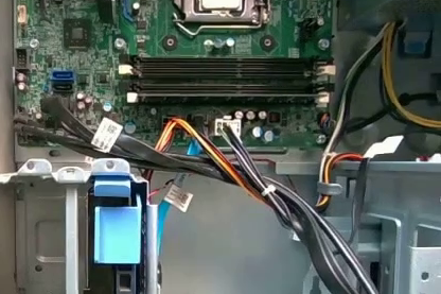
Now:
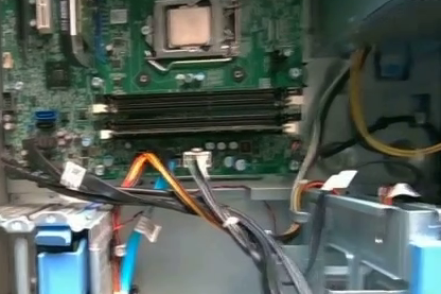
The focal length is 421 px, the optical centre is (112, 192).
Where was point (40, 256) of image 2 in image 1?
[96, 209]
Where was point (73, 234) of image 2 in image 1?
[133, 185]
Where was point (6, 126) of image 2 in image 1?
[20, 86]
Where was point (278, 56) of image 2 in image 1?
[309, 26]
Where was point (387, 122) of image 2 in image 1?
[409, 99]
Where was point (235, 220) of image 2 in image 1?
[274, 188]
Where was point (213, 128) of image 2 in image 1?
[246, 95]
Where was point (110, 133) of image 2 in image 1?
[137, 96]
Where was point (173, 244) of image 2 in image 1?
[191, 221]
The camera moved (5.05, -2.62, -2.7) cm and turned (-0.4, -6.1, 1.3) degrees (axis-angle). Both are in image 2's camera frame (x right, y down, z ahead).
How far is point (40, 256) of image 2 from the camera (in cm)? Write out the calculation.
Match in image 1: (96, 209)
Lens distortion: small
Corrected for the turn = (96, 209) rotated by (0.4, 6.1, -1.3) degrees = (141, 206)
Shift in x = 141 - 40 = 101 px
Pixels from centre = 141 - 112 = 29 px
Depth = (focal length · move right - pixels from centre · move ahead) / shift = (421 · 5.05 - 29 · (-2.7)) / 101 = (2126.05 - (-78.3)) / 101 = 2204.35 / 101 = 21.8 cm
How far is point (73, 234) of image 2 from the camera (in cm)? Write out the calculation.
Match in image 1: (133, 185)
Lens distortion: small
Corrected for the turn = (133, 185) rotated by (0.4, 6.1, -1.3) degrees = (178, 181)
Shift in x = 178 - 73 = 105 px
Pixels from centre = 178 - 112 = 66 px
Depth = (focal length · move right - pixels from centre · move ahead) / shift = (421 · 5.05 - 66 · (-2.7)) / 105 = (2126.05 - (-178.2)) / 105 = 2304.25 / 105 = 21.9 cm
